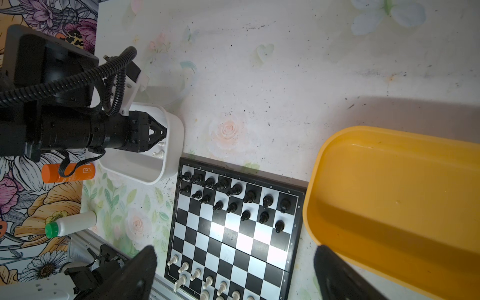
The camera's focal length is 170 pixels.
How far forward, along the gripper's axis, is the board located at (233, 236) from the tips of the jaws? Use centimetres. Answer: 17.5 centimetres forward.
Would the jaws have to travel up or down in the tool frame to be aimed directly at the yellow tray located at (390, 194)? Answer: Go down.
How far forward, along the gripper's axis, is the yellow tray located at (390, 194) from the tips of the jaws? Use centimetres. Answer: 13.6 centimetres forward.
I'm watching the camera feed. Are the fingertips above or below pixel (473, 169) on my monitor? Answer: In the image, the fingertips are below pixel (473, 169).
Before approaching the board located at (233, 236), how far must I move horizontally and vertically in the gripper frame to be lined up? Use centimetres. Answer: The gripper should go 0.1 centimetres left and 19.5 centimetres down.
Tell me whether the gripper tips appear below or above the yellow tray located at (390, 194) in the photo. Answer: In the photo, the gripper tips are below the yellow tray located at (390, 194).
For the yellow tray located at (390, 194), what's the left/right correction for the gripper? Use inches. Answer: Maybe 9.2 inches right.
